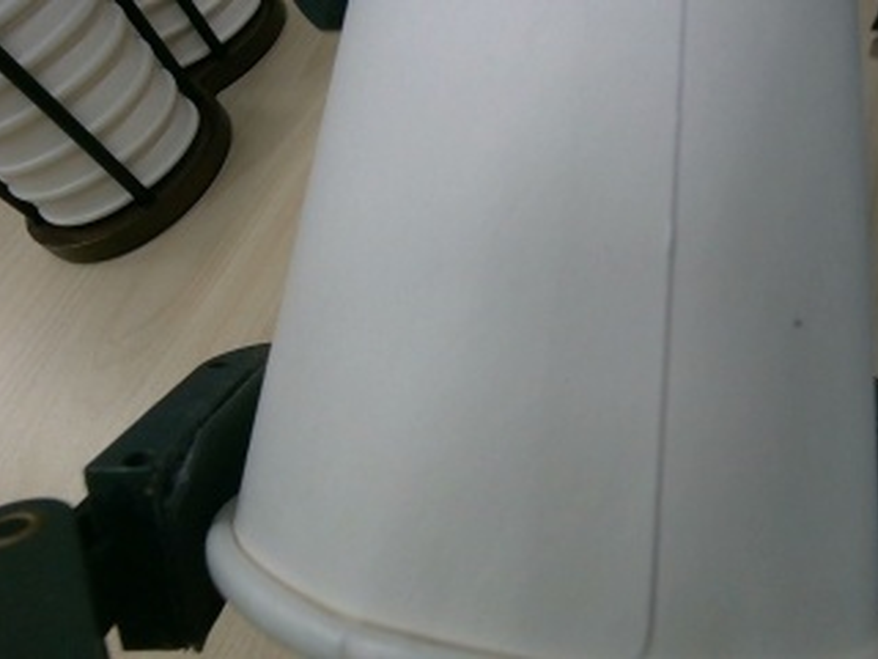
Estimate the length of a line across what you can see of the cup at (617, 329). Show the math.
Real size ~ 6.0 cm
Edges: (278, 329), (868, 329)
Size in the image = 868 - 278 = 590 px
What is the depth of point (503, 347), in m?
0.050
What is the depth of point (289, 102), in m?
0.284
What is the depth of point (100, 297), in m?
0.252
